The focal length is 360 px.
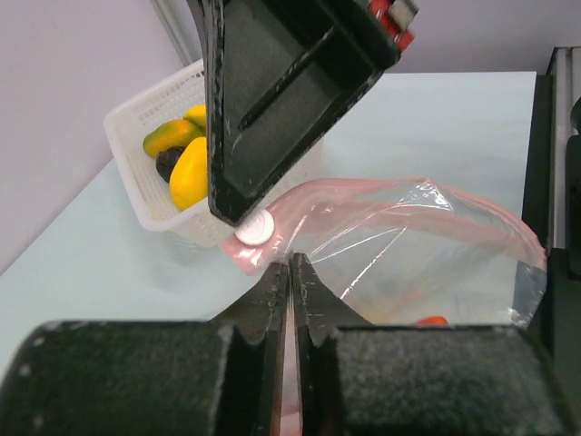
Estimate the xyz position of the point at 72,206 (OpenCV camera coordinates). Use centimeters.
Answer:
(-38.1, -1.5, 61.0)

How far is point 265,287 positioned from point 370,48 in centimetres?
8.2

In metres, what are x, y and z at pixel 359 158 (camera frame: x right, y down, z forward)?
(0.094, -0.081, 0.502)

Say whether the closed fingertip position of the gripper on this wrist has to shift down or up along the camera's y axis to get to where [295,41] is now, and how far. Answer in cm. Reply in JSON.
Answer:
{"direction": "up", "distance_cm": 7.5}

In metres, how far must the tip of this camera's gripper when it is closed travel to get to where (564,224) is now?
0.349

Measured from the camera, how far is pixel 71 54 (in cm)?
59.4

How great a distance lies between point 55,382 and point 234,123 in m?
0.098

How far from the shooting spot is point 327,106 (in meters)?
0.123

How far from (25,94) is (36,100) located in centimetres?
1.7

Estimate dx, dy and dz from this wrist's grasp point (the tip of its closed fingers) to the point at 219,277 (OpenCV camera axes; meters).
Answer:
(-0.088, 0.058, 0.284)

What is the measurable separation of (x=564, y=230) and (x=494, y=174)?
0.100 metres

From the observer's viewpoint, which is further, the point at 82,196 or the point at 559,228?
the point at 82,196

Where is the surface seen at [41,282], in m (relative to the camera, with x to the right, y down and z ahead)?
(-0.363, 0.097, 0.508)

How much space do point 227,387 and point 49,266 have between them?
60.7cm

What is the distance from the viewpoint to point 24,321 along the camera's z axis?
0.467 m

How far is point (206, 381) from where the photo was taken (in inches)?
1.26

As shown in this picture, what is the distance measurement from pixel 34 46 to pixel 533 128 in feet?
2.395

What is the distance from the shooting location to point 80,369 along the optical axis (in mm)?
32

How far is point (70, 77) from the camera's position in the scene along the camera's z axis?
598 millimetres

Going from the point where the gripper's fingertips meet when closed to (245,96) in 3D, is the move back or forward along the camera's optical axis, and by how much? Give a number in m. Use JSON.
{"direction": "back", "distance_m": 0.032}

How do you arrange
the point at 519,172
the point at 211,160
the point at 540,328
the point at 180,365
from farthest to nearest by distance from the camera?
the point at 519,172 > the point at 540,328 > the point at 211,160 > the point at 180,365

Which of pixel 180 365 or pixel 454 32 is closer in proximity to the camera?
pixel 180 365

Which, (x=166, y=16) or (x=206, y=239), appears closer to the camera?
(x=206, y=239)

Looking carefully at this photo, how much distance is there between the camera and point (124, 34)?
0.675 m

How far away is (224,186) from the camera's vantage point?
0.118 meters

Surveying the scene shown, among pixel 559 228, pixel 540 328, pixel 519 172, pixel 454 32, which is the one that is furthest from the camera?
pixel 454 32

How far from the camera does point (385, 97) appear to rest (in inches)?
22.53
